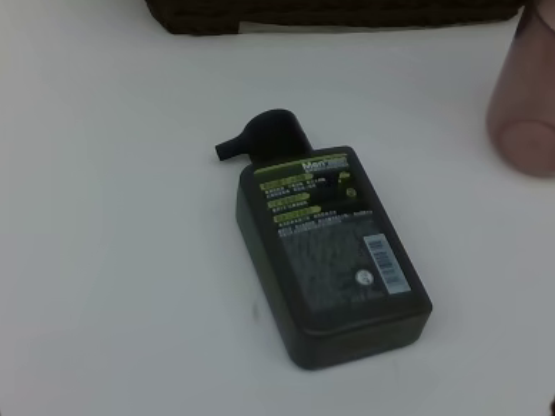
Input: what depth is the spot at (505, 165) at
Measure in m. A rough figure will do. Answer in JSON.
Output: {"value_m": 0.49}
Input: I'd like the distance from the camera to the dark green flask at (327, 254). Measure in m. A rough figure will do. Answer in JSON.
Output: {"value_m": 0.40}
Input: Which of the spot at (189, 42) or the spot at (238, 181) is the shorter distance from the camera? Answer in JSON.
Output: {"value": "spot at (238, 181)"}
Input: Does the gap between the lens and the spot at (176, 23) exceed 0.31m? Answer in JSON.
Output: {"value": true}
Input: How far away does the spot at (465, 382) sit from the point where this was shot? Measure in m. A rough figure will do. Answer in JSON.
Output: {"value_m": 0.40}
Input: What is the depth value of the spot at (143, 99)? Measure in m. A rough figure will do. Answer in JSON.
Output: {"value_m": 0.50}
